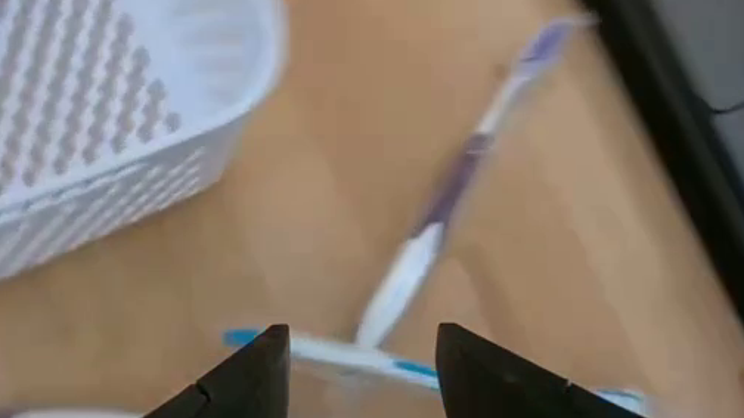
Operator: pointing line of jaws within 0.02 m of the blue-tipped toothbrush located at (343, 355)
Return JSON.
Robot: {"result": false}
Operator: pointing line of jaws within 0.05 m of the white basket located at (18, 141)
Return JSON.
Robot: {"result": false}
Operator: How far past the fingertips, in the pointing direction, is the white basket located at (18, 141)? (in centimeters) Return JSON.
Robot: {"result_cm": 7.6}
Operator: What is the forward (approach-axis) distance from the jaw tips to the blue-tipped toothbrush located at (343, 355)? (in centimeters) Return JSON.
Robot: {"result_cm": 6.4}
